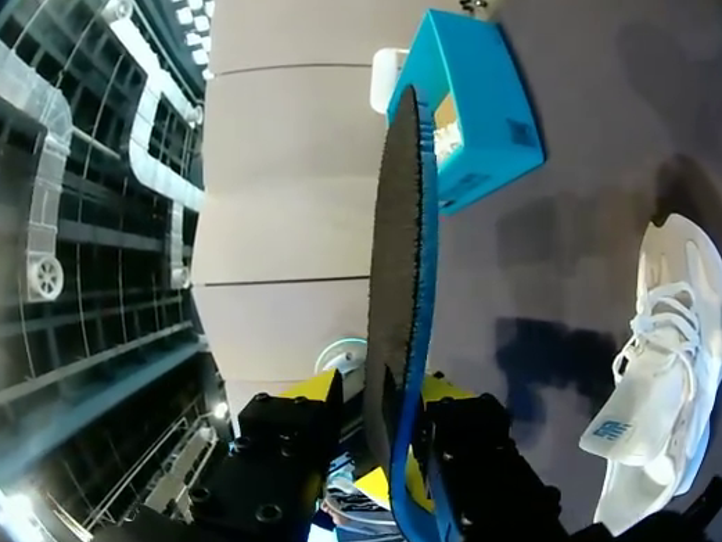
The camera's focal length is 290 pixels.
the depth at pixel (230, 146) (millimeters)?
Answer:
around 1627mm
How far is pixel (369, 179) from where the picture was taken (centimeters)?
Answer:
around 180.9cm
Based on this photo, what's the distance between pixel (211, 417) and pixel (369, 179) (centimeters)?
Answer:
around 896.8cm
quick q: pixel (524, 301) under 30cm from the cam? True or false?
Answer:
false
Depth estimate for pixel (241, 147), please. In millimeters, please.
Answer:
around 1641mm
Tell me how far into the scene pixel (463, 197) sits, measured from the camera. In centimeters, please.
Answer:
around 53.9cm
